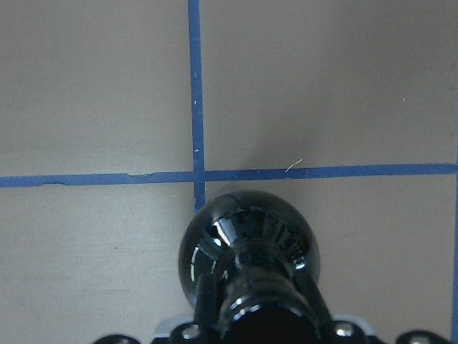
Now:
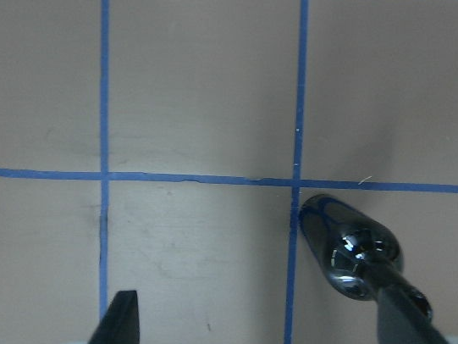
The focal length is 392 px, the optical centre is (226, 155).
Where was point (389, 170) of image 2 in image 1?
[325, 150]
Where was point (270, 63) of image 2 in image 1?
[147, 12]
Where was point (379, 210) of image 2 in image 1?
[317, 206]
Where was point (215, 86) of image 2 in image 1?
[74, 49]
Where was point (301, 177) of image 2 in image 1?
[206, 168]
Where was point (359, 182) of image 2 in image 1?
[286, 169]
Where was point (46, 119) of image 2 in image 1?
out of view
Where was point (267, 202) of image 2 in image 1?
[161, 206]
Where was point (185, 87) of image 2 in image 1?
[33, 54]
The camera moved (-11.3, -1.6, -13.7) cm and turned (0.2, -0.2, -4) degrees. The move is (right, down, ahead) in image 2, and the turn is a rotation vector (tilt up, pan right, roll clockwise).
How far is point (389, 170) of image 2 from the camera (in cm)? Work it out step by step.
Match in image 1: (325, 150)
Lens distortion: small
Corrected for the turn = (325, 150) rotated by (-0.2, 0.2, 4) degrees = (327, 158)
Shift in x = 327 - 389 = -62 px
Pixels from centre = 327 - 226 = 101 px
Depth = (focal length * move right - pixels from centre * move ahead) / shift = (392 * (-11.3) - 101 * (-13.7)) / (-62) = (-4429.6 - (-1383.7)) / (-62) = -3045.9 / (-62) = 49.1 cm
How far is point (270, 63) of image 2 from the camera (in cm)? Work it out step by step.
Match in image 1: (147, 12)
Lens distortion: small
Corrected for the turn = (147, 12) rotated by (-0.2, 0.2, 4) degrees = (159, 9)
Shift in x = 159 - 270 = -111 px
Pixels from centre = 159 - 226 = -67 px
Depth = (focal length * move right - pixels from centre * move ahead) / shift = (392 * (-11.3) - (-67) * (-13.7)) / (-111) = (-4429.6 - 917.9) / (-111) = -5347.5 / (-111) = 48.2 cm
